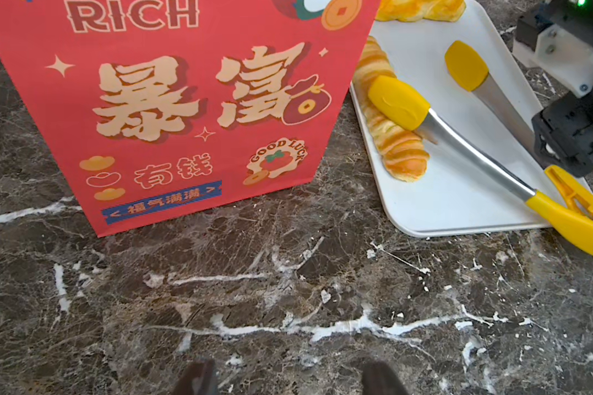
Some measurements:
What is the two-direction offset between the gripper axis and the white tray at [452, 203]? 18.1 cm right, 12.7 cm down
